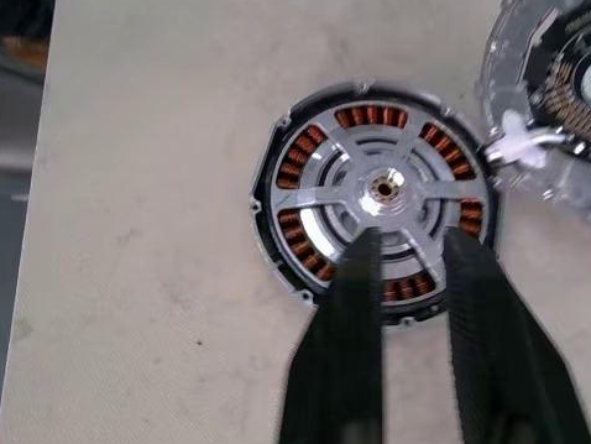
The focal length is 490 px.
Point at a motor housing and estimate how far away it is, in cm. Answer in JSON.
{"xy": [287, 249], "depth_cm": 15.3}
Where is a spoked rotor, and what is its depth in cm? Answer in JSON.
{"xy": [380, 192], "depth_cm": 17.2}
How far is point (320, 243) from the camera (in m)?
0.158
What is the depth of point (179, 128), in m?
0.200
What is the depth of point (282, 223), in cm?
15.8
